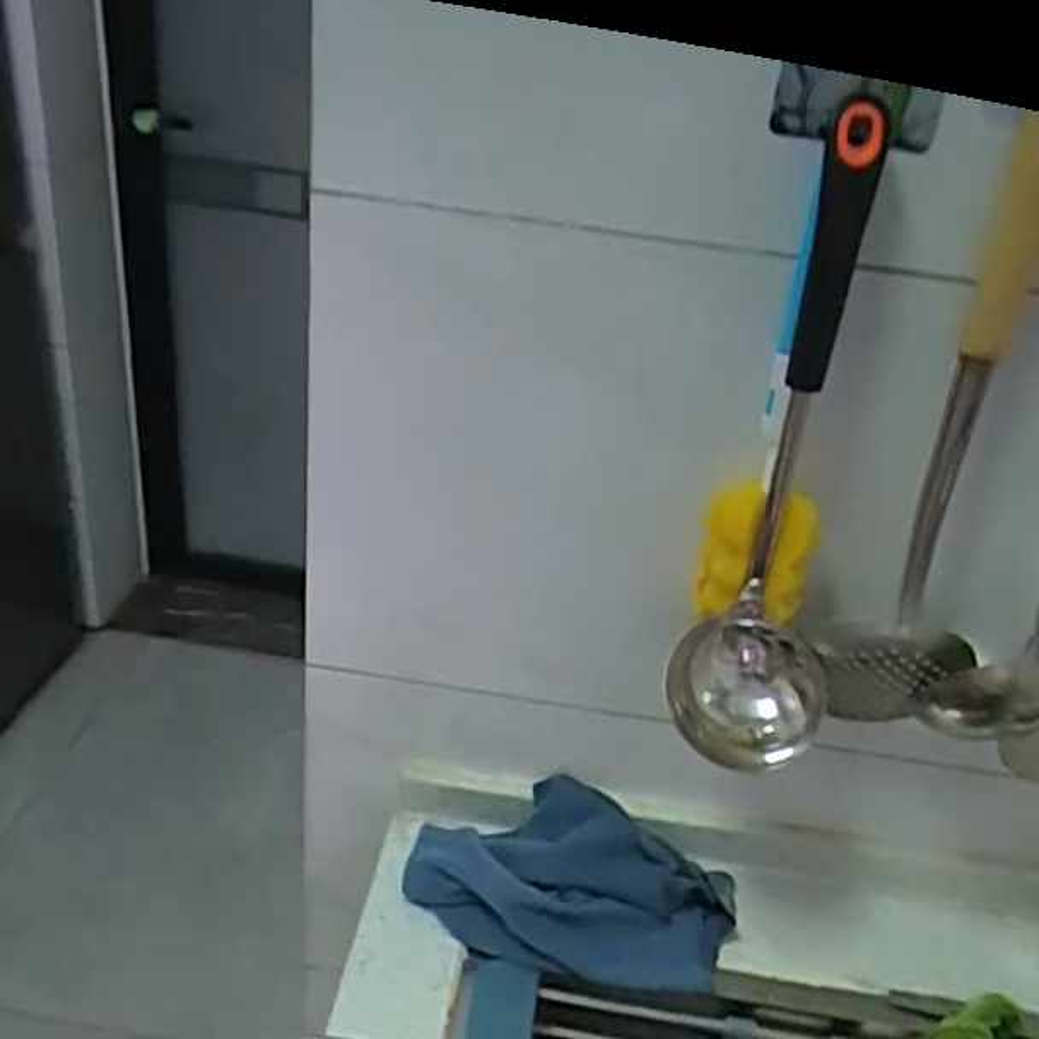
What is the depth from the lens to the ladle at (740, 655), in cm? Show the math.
Edge pixels: (841, 105), (765, 771)
Real span parallel to the image plane ≈ 32.7 cm
Apparent span = √((841 - 765)² + (771 - 105)²) = 670 px
Focal length ≈ 1060 px
Depth = focal length × real span / apparent span = 1060 × 32.7 / 670 = 51.7 cm
